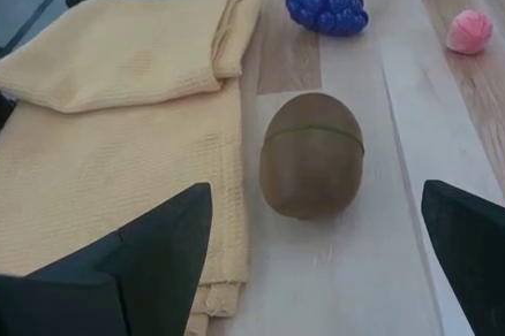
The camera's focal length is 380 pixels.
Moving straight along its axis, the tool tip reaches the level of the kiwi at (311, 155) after 5.9 cm.
